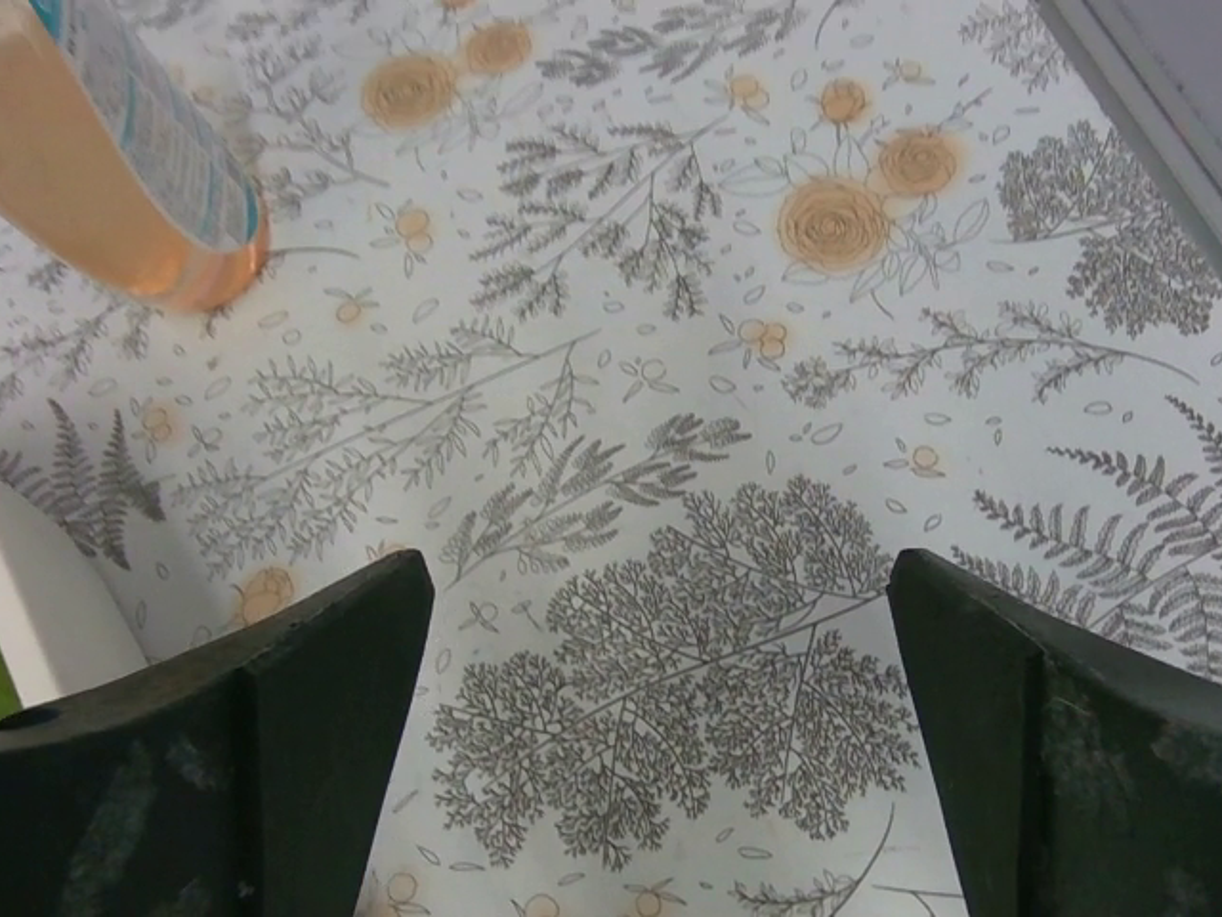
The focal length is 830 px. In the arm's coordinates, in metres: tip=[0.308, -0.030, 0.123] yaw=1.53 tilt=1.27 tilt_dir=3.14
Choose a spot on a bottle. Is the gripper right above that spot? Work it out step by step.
Bottle: pixel (75, 153)
Spot straight below the gripper: (701, 665)
Offset right in the image ≈ -0.164 m
Offset up in the image ≈ 0.126 m
Image right, in the arm's axes = (cos(yaw), sin(yaw)) = (cos(1.53), sin(1.53)) = (0.041, 0.999)
Image up, in the arm's axes = (-sin(yaw), cos(yaw)) = (-0.999, 0.041)
Move = offset right × image right + offset up × image up = -0.164 × (0.041, 0.999) + 0.126 × (-0.999, 0.041) = (-0.133, -0.159) m
New position = tip + move = (0.308, -0.030) + (-0.133, -0.159) = (0.175, -0.189) m
Distance to move = √((-0.133)² + (-0.159)²) = 0.207 m
Lined up (within 0.02 m)? 0.207 ≥ 0.02, so no
